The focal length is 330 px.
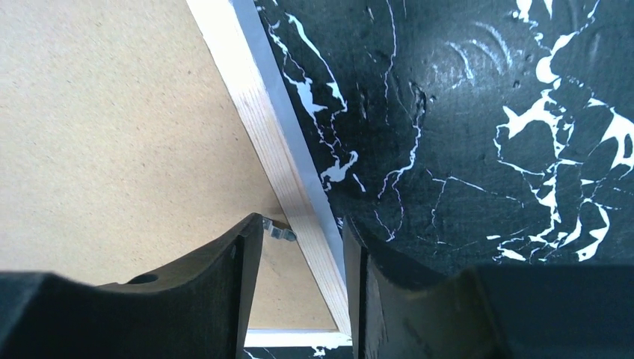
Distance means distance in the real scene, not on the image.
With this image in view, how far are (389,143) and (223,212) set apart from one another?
95mm

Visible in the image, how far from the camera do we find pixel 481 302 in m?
0.034

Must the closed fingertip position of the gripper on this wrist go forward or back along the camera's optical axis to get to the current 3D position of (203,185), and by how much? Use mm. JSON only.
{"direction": "forward", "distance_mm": 19}

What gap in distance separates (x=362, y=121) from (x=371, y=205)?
0.046m

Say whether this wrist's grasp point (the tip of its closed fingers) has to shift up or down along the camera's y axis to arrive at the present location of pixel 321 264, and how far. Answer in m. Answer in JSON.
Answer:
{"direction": "down", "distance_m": 0.030}

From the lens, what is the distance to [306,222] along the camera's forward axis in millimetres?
173

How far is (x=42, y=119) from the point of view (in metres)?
0.159

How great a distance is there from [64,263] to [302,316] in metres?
0.169

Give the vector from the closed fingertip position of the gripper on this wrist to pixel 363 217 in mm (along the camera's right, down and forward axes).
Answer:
(32, 0, 21)

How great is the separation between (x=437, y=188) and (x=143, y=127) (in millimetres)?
143

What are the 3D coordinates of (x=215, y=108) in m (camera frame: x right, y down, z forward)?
(-0.045, -0.033, 0.144)

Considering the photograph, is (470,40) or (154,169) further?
(154,169)

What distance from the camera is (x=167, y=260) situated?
205 millimetres

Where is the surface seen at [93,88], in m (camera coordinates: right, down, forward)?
(-0.102, -0.043, 0.146)

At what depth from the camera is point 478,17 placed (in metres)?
0.112

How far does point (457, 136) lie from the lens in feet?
0.451

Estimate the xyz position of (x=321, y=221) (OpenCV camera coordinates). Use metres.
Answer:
(0.002, 0.021, 0.172)

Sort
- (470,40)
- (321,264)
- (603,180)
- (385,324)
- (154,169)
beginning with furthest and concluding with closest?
1. (321,264)
2. (154,169)
3. (603,180)
4. (470,40)
5. (385,324)

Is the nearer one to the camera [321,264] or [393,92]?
[393,92]

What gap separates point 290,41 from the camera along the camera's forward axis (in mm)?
128

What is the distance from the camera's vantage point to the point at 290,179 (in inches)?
6.27

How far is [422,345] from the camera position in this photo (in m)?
0.052

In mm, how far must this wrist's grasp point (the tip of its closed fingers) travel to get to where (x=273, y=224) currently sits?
32

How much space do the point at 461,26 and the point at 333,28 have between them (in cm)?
4.6

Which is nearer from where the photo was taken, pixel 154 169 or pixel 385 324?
pixel 385 324

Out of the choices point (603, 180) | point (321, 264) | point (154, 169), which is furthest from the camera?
point (321, 264)

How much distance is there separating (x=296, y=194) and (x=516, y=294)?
135 millimetres
